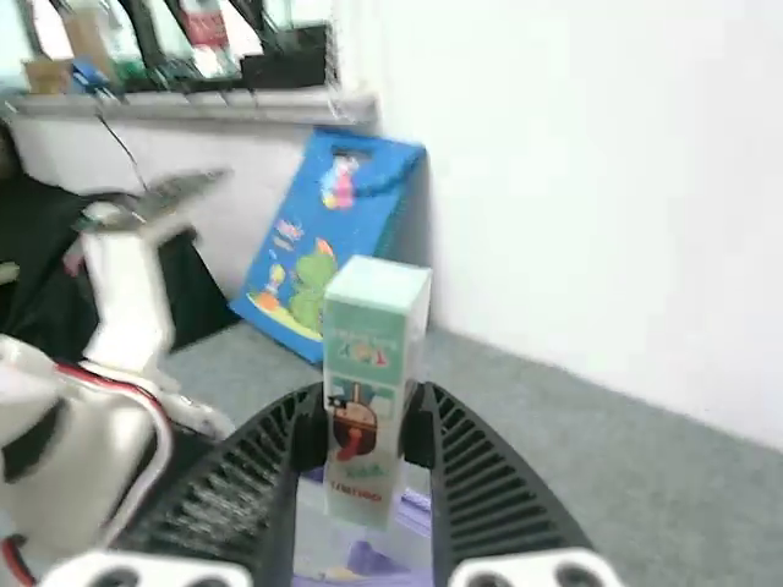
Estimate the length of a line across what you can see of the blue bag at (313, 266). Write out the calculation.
True size ≈ 26.1 cm
Opposite edges: (278, 340), (375, 137)
Size in the image = √((375 − 278)² + (340 − 137)²) = 225 px
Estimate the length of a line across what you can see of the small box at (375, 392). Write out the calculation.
True size ≈ 1.8 cm
Opposite edges: (324, 385), (409, 397)
Size in the image = √((409 − 324)² + (397 − 385)²) = 86 px
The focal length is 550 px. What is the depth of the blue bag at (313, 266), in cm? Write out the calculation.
Distance from the camera = focal length × true size / size in the image = 550 × 26.1 / 225 = 63.8 cm
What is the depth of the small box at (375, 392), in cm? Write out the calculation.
Distance from the camera = focal length × true size / size in the image = 550 × 1.8 / 86 = 11.5 cm
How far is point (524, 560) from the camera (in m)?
0.076
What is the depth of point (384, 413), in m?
0.118
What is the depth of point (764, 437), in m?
0.461
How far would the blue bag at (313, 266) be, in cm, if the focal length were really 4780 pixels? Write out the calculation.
Distance from the camera = focal length × true size / size in the image = 4780 × 26.1 / 225 = 554.5 cm
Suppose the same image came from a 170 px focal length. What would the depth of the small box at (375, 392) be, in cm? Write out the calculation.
Distance from the camera = focal length × true size / size in the image = 170 × 1.8 / 86 = 3.6 cm
